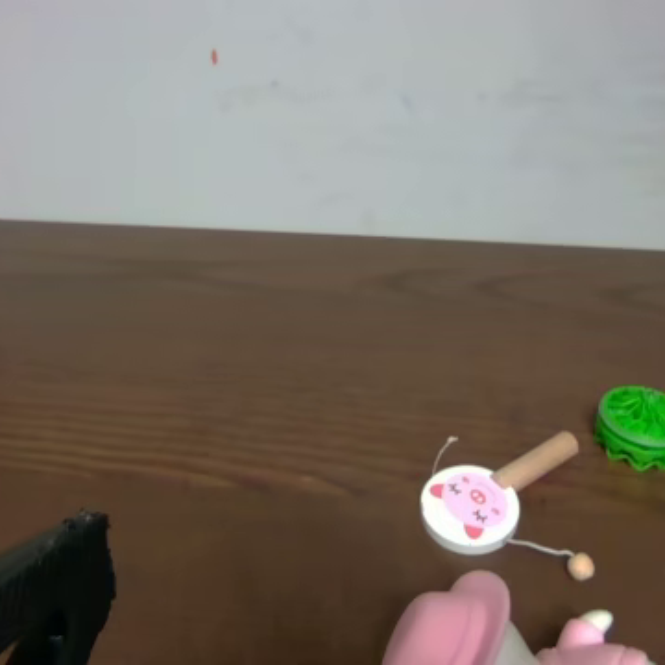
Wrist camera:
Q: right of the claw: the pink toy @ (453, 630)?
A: Yes
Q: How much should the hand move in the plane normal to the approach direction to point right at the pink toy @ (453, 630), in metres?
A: The gripper should go 0.021m right and 0.106m down.
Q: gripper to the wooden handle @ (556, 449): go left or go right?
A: Pretty sure it's right.
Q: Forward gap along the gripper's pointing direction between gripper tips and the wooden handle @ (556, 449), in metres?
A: Roughly 0.203m.
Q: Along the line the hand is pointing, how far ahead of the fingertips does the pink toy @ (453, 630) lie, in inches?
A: The pink toy @ (453, 630): 2.6in.
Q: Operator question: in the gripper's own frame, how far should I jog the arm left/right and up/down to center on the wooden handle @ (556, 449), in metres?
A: The gripper should go 0.092m right and 0.134m down.
